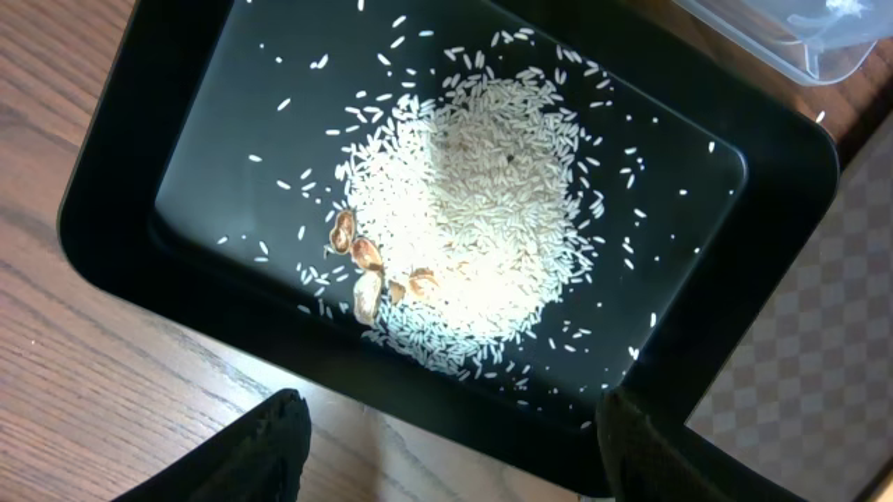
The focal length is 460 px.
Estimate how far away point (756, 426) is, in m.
0.251
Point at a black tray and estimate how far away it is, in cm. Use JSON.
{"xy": [144, 225], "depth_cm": 20.7}
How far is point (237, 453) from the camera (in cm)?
6.9
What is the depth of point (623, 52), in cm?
18.9
